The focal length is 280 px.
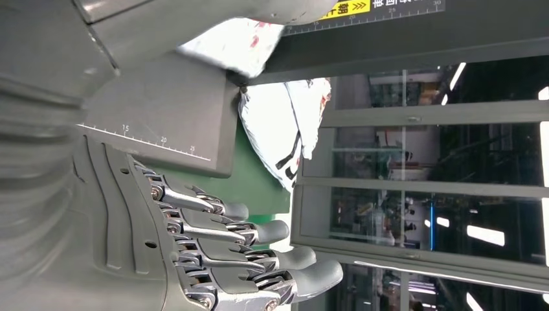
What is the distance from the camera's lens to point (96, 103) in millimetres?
236

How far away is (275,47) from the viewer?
38.3 centimetres

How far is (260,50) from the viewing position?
37.0cm
